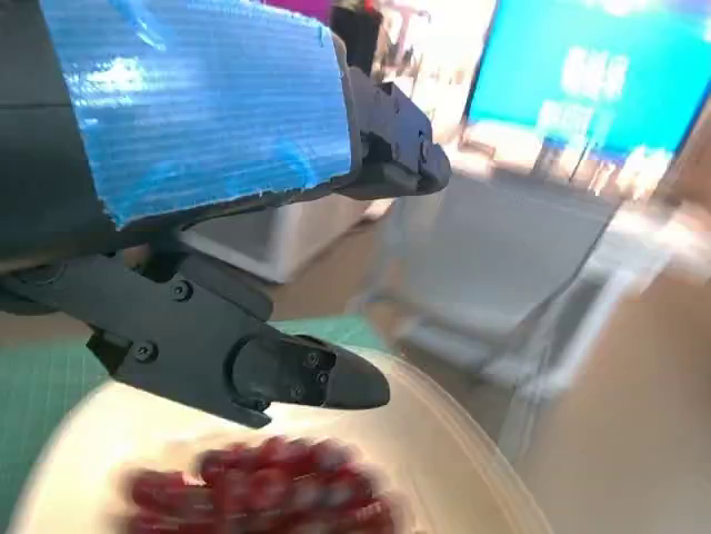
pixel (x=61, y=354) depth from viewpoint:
32.3 centimeters
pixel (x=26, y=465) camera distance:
24.5 centimeters
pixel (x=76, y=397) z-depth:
29.4 centimeters
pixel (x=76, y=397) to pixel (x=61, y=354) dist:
4.8 centimeters
